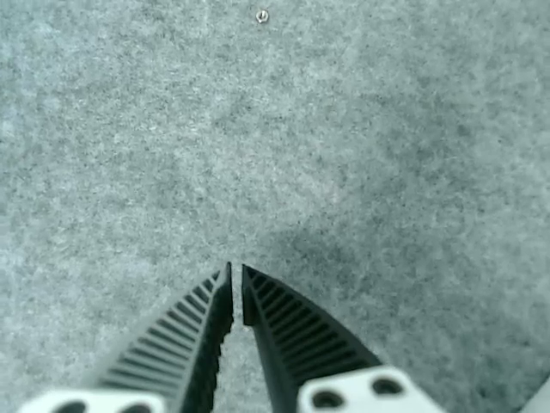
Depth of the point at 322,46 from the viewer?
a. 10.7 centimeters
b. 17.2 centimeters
b

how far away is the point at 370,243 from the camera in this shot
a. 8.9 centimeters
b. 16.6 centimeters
b

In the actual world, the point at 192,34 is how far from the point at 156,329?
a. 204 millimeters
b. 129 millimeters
b

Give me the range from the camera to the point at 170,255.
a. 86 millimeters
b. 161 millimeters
b

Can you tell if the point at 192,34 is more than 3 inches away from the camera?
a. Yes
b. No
a

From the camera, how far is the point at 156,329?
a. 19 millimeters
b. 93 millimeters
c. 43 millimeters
b

